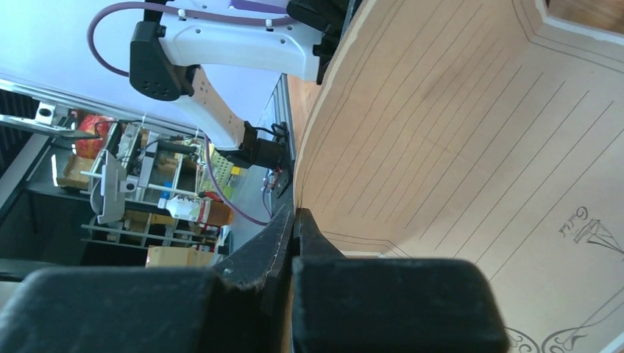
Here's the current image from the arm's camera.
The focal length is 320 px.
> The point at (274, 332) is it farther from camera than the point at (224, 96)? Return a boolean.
false
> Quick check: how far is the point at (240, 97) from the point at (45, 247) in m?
4.834 m
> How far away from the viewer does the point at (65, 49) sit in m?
0.793 m
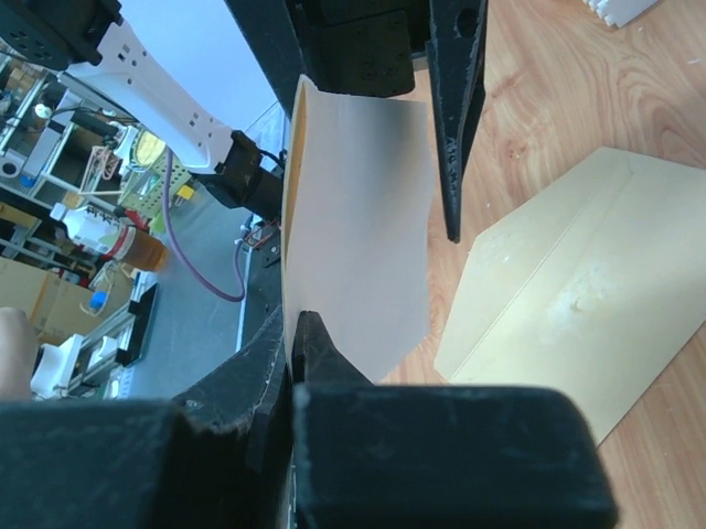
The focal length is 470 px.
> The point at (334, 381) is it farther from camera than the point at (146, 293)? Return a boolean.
false
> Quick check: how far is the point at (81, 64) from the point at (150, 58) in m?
0.071 m
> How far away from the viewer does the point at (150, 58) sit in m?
0.466 m
